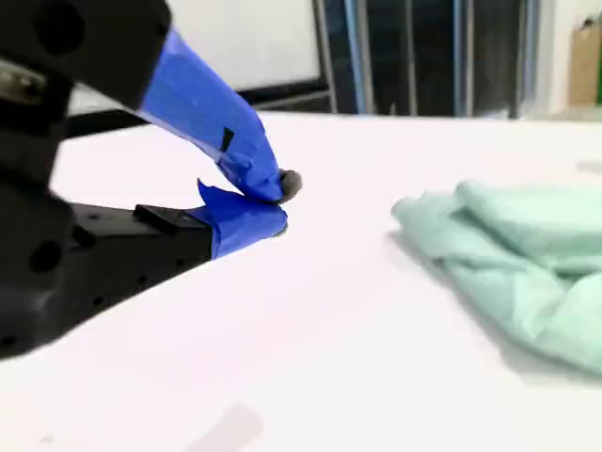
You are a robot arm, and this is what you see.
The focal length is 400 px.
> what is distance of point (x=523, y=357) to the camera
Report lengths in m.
About 0.140 m.
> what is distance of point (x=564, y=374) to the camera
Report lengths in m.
About 0.131 m.
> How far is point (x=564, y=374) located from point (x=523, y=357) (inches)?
About 0.5 in.
